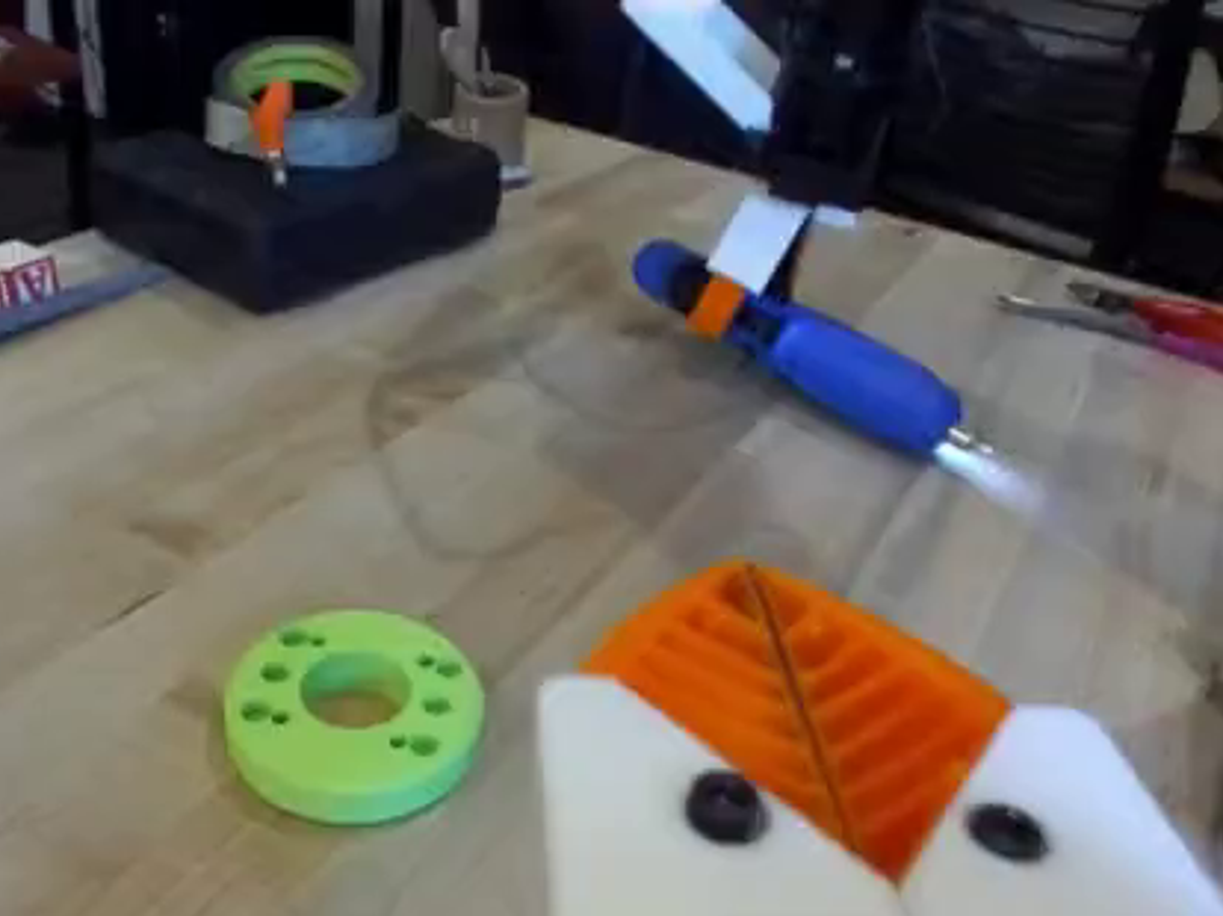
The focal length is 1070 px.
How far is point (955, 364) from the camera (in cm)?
68.0
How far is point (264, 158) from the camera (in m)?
0.67
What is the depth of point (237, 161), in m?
0.67
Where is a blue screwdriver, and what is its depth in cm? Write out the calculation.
Pixel: (881, 388)
Edges: (633, 269), (981, 443)
Apparent size = √((981 − 633)² + (443 − 269)²) = 389 px
True size ≈ 21.8 cm
Distance from the camera = focal length × true size / apparent size = 1070 × 21.8 / 389 = 60.0 cm
